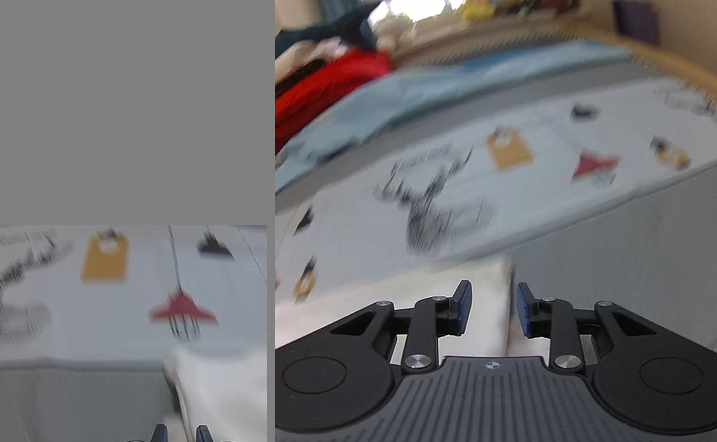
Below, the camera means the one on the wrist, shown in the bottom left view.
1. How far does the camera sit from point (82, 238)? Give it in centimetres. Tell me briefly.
Point (82, 238) has a depth from the camera of 40.9cm.
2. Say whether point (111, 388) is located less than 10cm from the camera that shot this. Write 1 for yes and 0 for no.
0
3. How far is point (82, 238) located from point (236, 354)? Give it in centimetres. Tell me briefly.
The actual distance between point (82, 238) and point (236, 354) is close to 29.1cm.
